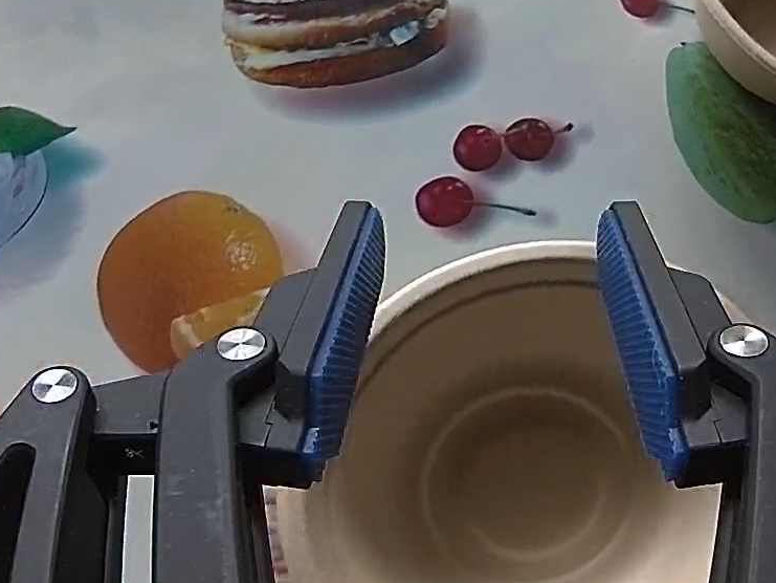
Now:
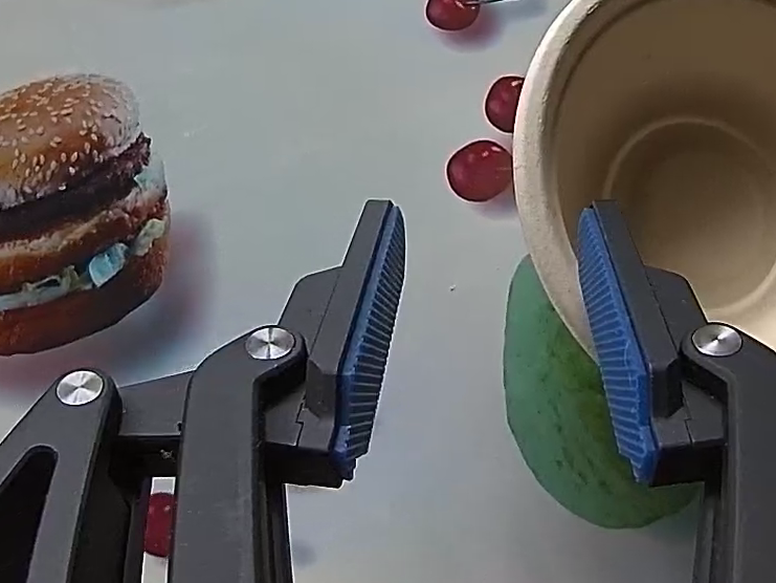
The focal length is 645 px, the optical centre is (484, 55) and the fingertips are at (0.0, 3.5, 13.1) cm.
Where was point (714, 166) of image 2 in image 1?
out of view
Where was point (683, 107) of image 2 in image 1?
out of view
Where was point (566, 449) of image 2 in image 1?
[711, 163]
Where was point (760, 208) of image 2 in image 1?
out of view
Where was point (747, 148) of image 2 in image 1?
out of view
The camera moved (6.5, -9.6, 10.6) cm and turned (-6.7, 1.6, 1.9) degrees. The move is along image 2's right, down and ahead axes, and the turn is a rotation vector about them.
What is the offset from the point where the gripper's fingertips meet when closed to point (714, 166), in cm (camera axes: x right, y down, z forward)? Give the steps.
Match in image 1: out of view, so can't triangulate
Depth: about 19.8 cm
Right of the camera: about 7.5 cm
Down from the camera: about 3.6 cm
From the fingertips = (right, down, depth) - fingertips = (7.5, 3.6, 19.8) - (0.0, 3.5, 13.1) = (7.5, 0.1, 6.7) cm
Between the fingers? no
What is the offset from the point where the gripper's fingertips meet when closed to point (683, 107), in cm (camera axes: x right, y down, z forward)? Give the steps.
Match in image 1: out of view, so can't triangulate
Depth: about 19.9 cm
Right of the camera: about 6.3 cm
Down from the camera: about 1.6 cm
From the fingertips = (right, down, depth) - fingertips = (6.3, 1.6, 19.9) - (0.0, 3.5, 13.1) = (6.3, -1.9, 6.8) cm
Between the fingers? no
